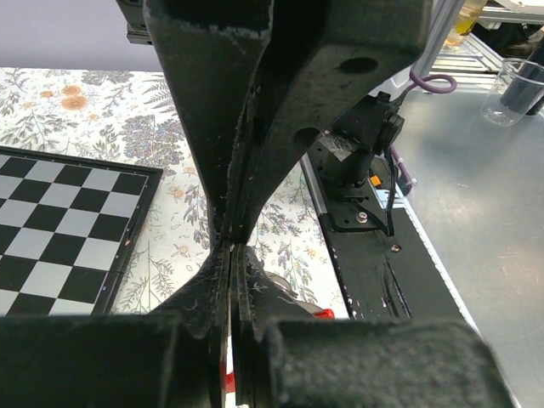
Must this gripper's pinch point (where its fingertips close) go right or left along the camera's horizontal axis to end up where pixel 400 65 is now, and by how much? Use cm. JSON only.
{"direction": "right", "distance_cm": 4.0}

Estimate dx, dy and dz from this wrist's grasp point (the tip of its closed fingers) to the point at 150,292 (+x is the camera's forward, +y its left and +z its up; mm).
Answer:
(212, 109, -70)

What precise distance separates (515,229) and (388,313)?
245 mm

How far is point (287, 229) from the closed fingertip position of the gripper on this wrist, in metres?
0.303

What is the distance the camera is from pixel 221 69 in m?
0.072

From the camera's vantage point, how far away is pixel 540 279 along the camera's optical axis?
454mm

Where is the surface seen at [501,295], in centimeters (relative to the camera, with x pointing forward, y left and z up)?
(42.9, -25.6, -10.3)

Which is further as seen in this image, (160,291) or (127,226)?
(127,226)

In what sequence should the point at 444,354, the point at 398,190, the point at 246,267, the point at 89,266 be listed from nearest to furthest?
the point at 444,354 → the point at 246,267 → the point at 89,266 → the point at 398,190

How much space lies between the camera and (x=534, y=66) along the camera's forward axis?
0.665m

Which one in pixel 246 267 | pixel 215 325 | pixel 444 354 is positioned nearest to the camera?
pixel 444 354

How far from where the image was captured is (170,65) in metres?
0.071

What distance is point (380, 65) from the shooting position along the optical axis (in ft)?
0.236

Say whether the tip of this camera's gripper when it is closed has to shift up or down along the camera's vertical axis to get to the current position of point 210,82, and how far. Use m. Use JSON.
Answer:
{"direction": "up", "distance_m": 0.046}

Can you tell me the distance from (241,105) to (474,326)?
1.324 ft

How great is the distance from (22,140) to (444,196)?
60.0 centimetres

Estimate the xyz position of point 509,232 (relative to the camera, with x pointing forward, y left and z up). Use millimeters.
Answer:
(502, -309, -38)

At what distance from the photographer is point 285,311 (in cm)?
8.0

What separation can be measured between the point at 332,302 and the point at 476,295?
167 mm

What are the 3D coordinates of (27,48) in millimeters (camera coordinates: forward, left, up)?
(619, 441, 280)

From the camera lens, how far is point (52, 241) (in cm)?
35.7

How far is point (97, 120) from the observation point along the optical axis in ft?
1.770

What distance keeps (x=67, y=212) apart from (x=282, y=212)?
253 millimetres

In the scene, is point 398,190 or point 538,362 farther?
point 398,190

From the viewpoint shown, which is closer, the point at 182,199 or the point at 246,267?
the point at 246,267

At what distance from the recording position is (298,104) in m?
0.086

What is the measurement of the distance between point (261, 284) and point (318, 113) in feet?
0.153
